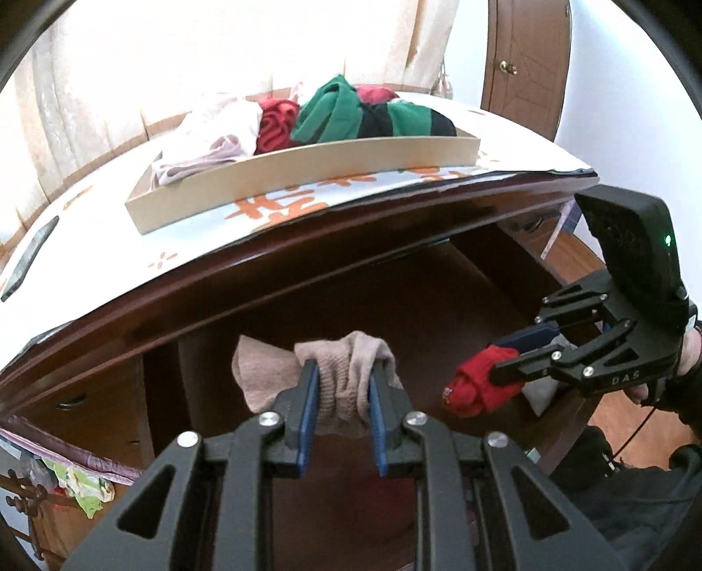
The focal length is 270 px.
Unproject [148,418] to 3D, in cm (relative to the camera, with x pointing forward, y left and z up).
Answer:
(14.9, 14.8, -9.0)

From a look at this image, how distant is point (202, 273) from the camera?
128mm

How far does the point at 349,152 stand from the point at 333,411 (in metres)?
0.163

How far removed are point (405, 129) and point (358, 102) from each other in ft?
0.146

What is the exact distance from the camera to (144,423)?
0.478ft

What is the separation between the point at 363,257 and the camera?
17.6 centimetres

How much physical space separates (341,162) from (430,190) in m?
0.066

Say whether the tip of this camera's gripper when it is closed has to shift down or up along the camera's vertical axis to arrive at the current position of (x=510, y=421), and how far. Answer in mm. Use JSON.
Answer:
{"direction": "down", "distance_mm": 91}

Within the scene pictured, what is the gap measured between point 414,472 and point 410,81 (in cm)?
87.4

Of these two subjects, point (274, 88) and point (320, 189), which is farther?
point (274, 88)

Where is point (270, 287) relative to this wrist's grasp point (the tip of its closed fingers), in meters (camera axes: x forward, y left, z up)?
(0.026, 0.043, 0.042)

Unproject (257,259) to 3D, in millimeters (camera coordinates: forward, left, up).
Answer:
(138, 45, 21)

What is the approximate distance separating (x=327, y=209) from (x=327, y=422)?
0.113 meters

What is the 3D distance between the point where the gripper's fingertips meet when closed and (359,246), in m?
0.078

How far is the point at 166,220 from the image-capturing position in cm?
15.1

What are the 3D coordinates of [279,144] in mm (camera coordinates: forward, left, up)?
(204, 56, 137)

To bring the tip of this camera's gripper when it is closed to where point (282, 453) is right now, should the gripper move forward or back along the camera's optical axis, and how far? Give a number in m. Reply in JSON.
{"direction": "back", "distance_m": 0.065}

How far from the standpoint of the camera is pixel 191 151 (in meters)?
0.145

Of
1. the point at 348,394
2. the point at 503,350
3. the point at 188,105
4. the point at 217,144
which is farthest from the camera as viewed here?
the point at 188,105

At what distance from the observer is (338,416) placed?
4.36 inches

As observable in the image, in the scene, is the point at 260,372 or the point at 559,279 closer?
the point at 260,372

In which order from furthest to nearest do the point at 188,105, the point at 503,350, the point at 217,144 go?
the point at 188,105 → the point at 503,350 → the point at 217,144

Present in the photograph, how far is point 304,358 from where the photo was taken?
11.8cm

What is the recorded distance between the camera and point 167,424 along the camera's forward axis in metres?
0.172

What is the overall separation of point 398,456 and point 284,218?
0.128 meters

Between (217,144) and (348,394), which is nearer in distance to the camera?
(348,394)

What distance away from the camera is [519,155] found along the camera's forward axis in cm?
24.5
